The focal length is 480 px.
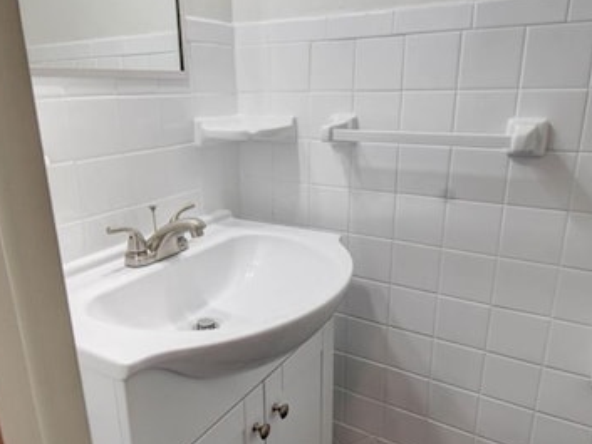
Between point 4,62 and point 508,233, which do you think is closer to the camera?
point 4,62

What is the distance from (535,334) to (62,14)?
1192 mm

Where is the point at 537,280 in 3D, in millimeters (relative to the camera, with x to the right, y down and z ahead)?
(511, 126, 1042)

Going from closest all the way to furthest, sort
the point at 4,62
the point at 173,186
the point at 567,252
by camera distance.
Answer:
the point at 4,62 < the point at 567,252 < the point at 173,186

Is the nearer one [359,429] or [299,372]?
[299,372]

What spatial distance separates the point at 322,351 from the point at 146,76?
765mm

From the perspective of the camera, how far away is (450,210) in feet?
3.60

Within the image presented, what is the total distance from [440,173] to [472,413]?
593 mm

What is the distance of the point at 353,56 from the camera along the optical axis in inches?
44.5

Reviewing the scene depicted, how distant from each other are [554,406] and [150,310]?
35.9 inches

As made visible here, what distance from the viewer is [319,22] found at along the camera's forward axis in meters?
1.16

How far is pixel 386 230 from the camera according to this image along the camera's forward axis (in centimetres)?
118

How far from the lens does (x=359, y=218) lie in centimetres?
121

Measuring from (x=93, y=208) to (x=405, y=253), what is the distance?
2.38ft

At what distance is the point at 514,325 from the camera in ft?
3.56

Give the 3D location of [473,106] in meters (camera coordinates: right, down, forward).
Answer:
(0.37, -0.24, 1.03)

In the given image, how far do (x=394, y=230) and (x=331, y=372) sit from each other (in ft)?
1.31

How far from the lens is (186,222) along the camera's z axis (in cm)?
104

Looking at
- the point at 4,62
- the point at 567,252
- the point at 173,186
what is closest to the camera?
the point at 4,62

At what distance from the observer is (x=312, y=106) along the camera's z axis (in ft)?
3.97

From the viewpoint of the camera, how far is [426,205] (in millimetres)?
1122

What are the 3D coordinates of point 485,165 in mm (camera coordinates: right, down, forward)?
(400, -120, 1041)

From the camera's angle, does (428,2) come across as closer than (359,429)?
Yes
